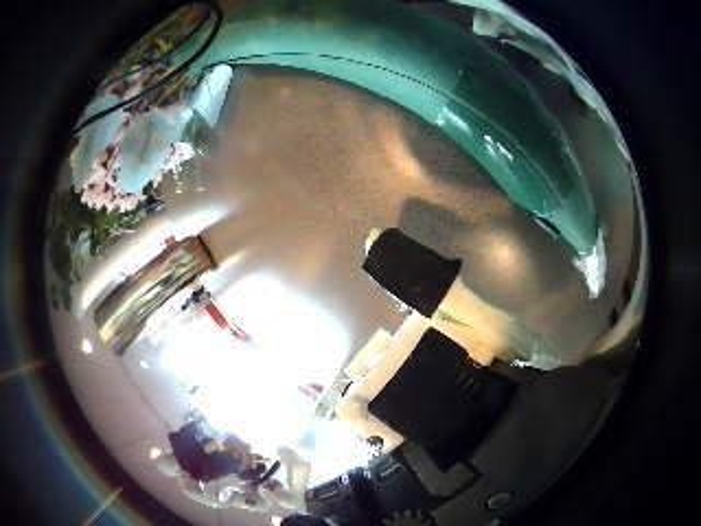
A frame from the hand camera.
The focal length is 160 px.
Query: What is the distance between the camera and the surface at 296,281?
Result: ~15.6cm
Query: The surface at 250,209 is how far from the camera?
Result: ~13.3cm
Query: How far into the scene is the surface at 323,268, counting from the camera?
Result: ~12.9cm
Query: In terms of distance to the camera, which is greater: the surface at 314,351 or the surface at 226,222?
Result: The surface at 314,351
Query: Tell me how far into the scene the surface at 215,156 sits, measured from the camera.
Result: ~11.9cm
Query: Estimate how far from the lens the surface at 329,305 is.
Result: ~15.1cm
